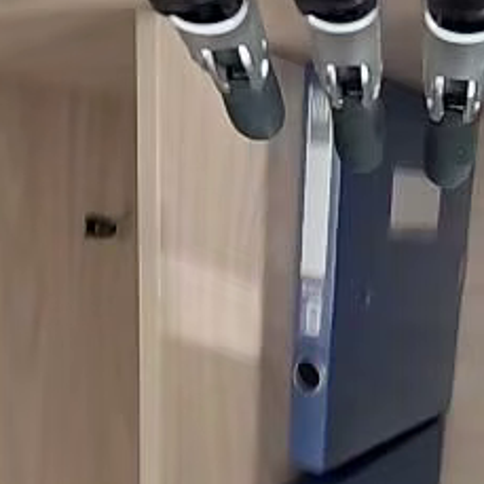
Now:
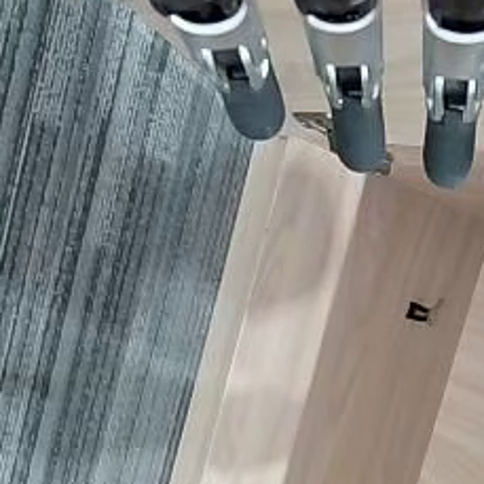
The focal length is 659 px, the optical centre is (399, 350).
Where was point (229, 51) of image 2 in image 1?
on the gripper
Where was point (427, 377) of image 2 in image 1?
[137, 292]
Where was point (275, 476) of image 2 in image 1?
out of view
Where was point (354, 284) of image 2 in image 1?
out of view
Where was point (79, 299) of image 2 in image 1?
out of view
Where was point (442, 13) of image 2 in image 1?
on the gripper
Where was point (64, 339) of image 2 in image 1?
out of view
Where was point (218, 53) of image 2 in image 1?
on the gripper
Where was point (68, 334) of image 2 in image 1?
out of view
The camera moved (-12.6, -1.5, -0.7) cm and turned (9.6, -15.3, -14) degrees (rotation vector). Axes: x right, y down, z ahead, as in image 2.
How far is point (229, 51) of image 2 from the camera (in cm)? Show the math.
In image 1: it moves with the camera, so can't triangulate
Depth by eye ≈ 13.3 cm
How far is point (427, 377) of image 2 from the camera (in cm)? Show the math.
In image 1: (137, 292)
Lens distortion: small
With the camera's turn undone = (137, 292) rotated by (-9.6, 15.3, 14) degrees = (332, 366)
Parallax in x = 332 - 427 = -95 px
Pixels from centre = 332 - 399 = -67 px
Depth = (focal length · move right - pixels from centre · move ahead) / parallax = (659 · (-12.6) - (-67) · (-0.7)) / (-95) = (-8303.4 - 46.9) / (-95) = -8350.3 / (-95) = 87.9 cm
